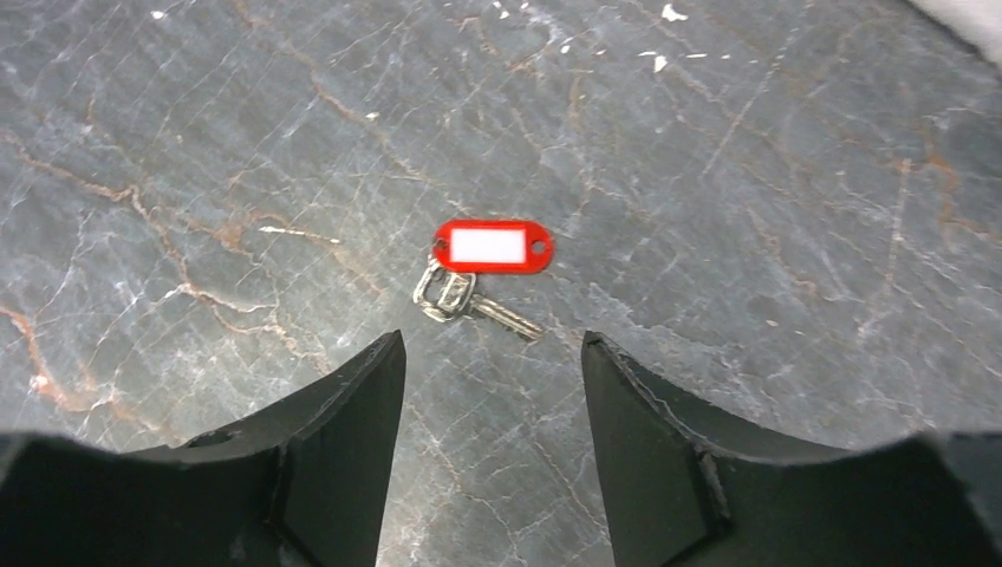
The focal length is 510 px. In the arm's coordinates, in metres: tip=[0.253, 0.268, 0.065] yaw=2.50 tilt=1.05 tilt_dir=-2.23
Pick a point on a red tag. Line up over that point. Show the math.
Red tag: pixel (481, 247)
Going straight down, the gripper lands at: (489, 349)
Error right in the image ~ -0.003 m
Error up in the image ~ 0.041 m
Image right, in the arm's axes = (cos(yaw), sin(yaw)) = (cos(2.50), sin(2.50)) = (-0.801, 0.598)
Image up, in the arm's axes = (-sin(yaw), cos(yaw)) = (-0.598, -0.801)
Move = error right * image right + error up * image up = -0.003 * (-0.801, 0.598) + 0.041 * (-0.598, -0.801) = (-0.022, -0.035) m
Target = tip + move = (0.253, 0.268) + (-0.022, -0.035) = (0.231, 0.233) m
Length of the move = sqrt((-0.022)**2 + (-0.035)**2) = 0.041 m
Already lined up (within 0.02 m)? 0.041 >= 0.02, so no
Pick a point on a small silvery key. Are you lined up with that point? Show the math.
Small silvery key: pixel (461, 301)
Going straight down, the gripper lands at: (489, 349)
Error right in the image ~ -0.011 m
Error up in the image ~ 0.019 m
Image right, in the arm's axes = (cos(yaw), sin(yaw)) = (cos(2.50), sin(2.50)) = (-0.801, 0.598)
Image up, in the arm's axes = (-sin(yaw), cos(yaw)) = (-0.598, -0.801)
Move = error right * image right + error up * image up = -0.011 * (-0.801, 0.598) + 0.019 * (-0.598, -0.801) = (-0.003, -0.022) m
Target = tip + move = (0.253, 0.268) + (-0.003, -0.022) = (0.250, 0.246) m
Length of the move = sqrt((-0.003)**2 + (-0.022)**2) = 0.022 m
Lined up (within 0.02 m)? 0.022 >= 0.02, so no
